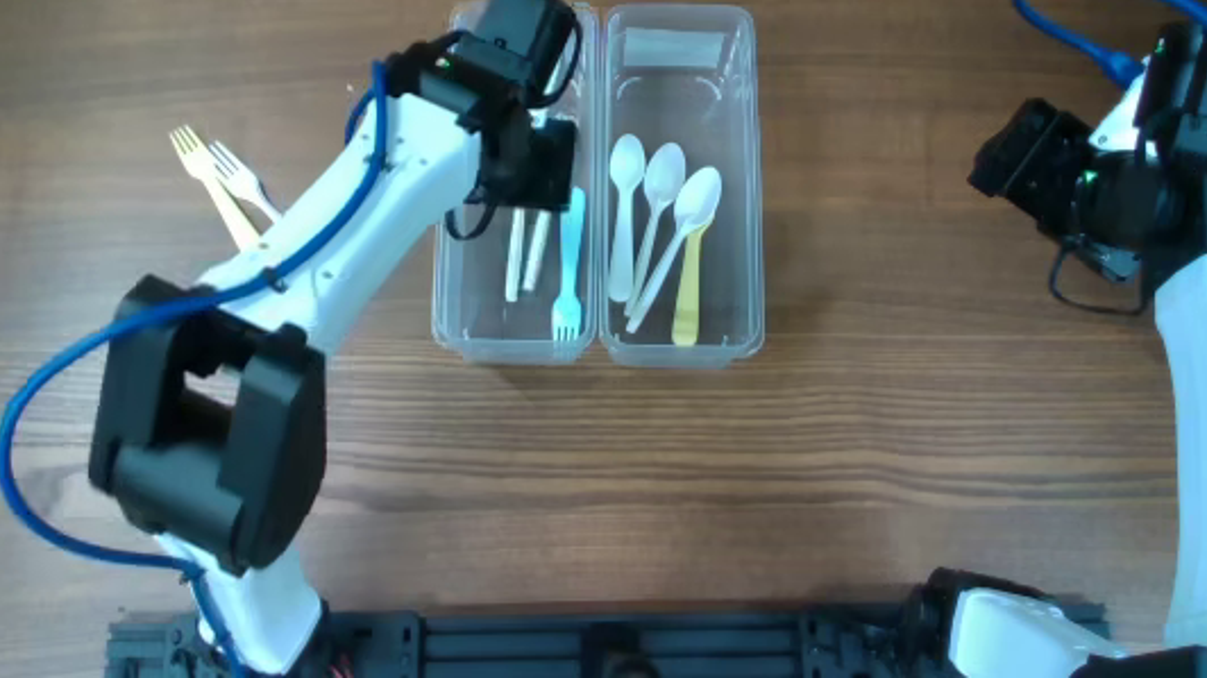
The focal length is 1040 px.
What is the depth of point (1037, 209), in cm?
65.9
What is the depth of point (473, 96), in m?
0.578
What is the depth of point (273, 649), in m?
0.641
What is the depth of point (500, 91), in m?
0.584
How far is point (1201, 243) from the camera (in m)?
0.471
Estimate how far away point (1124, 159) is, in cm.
60.6
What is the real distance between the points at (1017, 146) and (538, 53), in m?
0.316
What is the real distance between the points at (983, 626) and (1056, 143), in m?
0.306
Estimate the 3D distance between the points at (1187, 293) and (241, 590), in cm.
49.0
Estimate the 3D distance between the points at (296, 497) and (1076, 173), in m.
0.493
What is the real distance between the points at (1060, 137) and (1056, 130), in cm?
0.5
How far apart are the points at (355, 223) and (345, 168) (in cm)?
3.8
